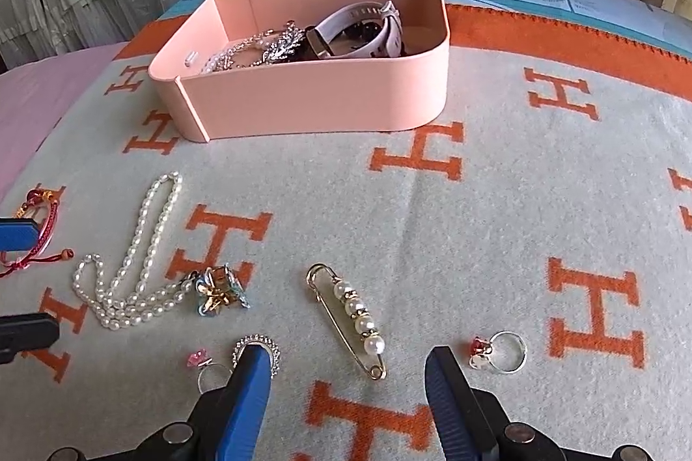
On the horizontal interval spanning the centers of the flower brooch and the pearl safety pin, which end, left or right, is the flower brooch at?
left

Is the pixel column number of the flower brooch lower than that of the image's centre column?
yes

